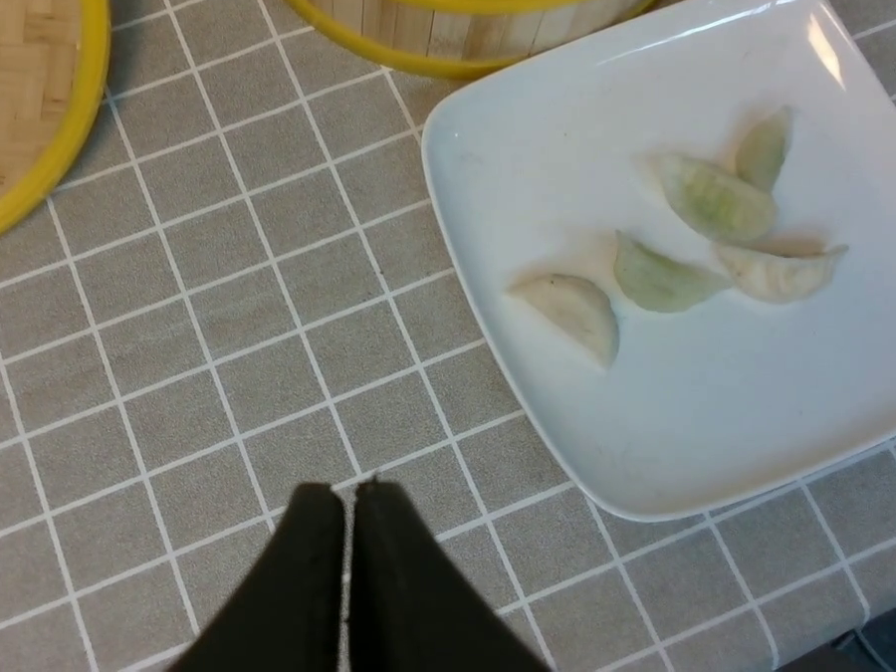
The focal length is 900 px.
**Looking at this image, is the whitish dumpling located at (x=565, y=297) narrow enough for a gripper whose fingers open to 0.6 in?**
No

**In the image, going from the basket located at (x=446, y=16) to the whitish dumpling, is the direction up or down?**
Down

